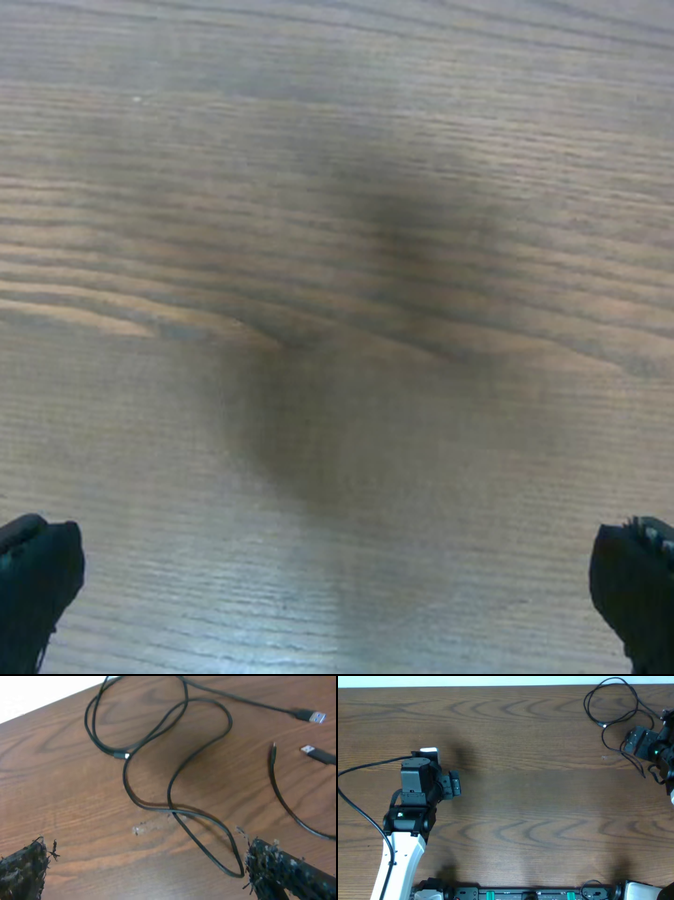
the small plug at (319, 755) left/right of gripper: right
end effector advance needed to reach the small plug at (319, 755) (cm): 18.8
